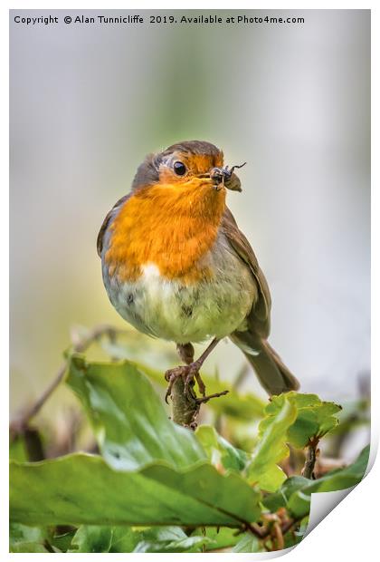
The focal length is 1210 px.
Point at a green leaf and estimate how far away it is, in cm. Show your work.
Pixel: (128, 494)
Opposite edges: (10, 490), (258, 499)
Size in pixels = √((258 − 10)² + (499 − 490)²) = 248 px
True size ≈ 9.4 cm
Depth = focal length × true size / size in pixels = 1210 × 9.4 / 248 = 45.9 cm
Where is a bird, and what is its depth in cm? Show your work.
Pixel: (189, 264)
Opposite edges: (146, 157), (269, 394)
Size in pixels = √((269 − 146)² + (394 − 157)²) = 267 px
True size ≈ 10.8 cm
Depth = focal length × true size / size in pixels = 1210 × 10.8 / 267 = 48.9 cm
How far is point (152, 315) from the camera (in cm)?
49.2
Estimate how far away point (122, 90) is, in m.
0.49
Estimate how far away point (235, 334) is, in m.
0.51
